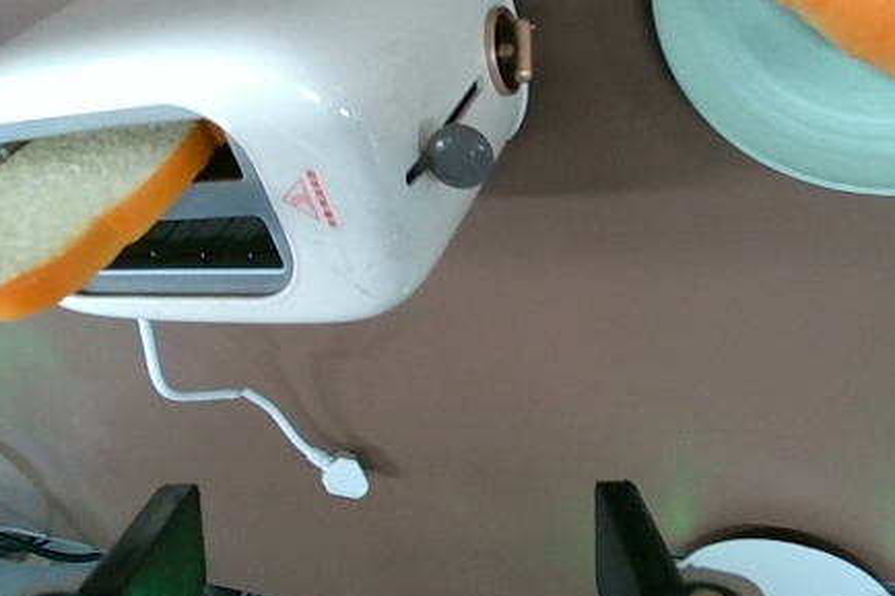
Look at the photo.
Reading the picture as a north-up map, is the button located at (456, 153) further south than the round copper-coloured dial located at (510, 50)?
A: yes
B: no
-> A
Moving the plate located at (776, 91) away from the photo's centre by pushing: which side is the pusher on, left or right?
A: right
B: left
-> B
